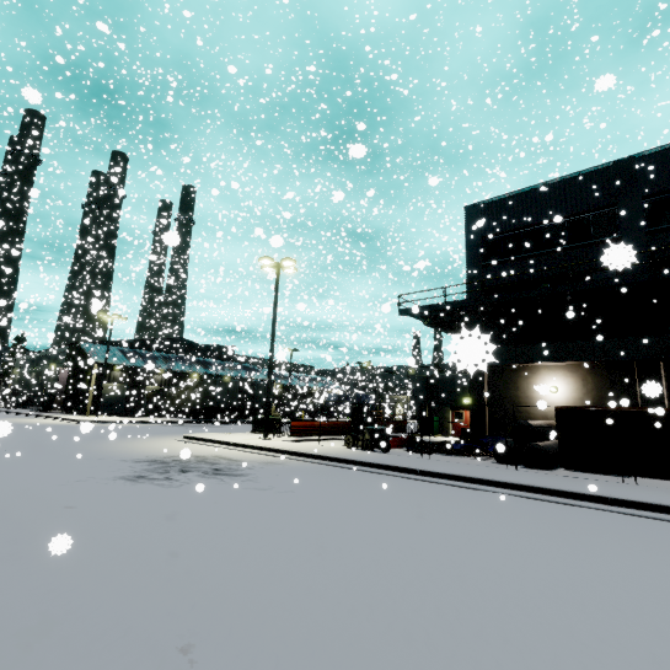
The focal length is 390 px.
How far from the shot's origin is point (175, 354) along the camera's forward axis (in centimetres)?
5318

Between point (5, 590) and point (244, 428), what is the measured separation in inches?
1241

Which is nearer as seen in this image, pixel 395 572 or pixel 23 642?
pixel 23 642

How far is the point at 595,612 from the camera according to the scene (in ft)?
13.8

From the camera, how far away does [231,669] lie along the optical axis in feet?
10.2

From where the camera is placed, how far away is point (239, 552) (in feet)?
18.2

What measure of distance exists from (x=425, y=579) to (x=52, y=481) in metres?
9.50

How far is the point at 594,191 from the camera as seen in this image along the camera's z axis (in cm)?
2061

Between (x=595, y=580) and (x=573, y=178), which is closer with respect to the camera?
(x=595, y=580)

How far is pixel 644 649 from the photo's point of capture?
3551 millimetres

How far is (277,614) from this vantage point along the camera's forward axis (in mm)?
3953

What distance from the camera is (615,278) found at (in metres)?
16.6

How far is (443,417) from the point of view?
32.5m

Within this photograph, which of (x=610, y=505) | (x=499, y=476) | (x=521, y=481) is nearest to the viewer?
(x=610, y=505)

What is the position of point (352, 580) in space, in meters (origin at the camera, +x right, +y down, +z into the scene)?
(0.21, 2.94, 4.77)

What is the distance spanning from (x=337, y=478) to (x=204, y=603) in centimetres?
788

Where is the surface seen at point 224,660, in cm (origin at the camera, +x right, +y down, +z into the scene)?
(-88, 259, 320)

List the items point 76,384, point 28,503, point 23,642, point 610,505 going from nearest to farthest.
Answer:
point 23,642
point 28,503
point 610,505
point 76,384

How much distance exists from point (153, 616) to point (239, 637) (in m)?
0.94

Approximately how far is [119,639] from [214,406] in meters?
37.7

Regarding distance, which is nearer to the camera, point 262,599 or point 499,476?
point 262,599

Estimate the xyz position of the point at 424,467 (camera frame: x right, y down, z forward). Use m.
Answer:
(2.88, 4.24, 12.61)

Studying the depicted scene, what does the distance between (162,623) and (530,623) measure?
3535mm
